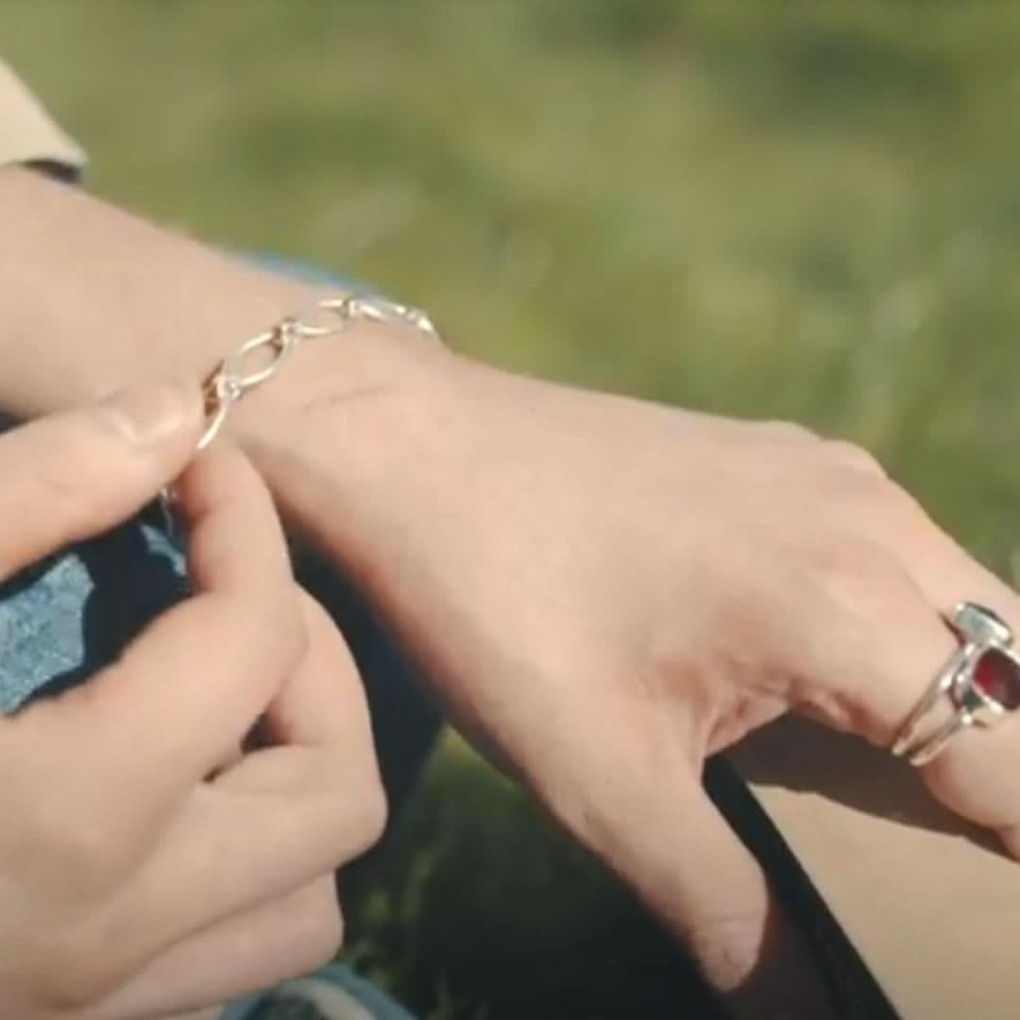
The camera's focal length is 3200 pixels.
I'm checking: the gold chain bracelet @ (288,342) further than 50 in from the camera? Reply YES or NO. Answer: NO
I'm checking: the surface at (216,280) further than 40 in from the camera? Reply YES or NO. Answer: NO
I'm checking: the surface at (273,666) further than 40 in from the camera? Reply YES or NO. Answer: NO
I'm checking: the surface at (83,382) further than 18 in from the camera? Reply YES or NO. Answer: YES
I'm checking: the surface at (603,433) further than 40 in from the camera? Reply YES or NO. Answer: NO
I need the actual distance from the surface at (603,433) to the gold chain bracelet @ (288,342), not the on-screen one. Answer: 6.2 cm
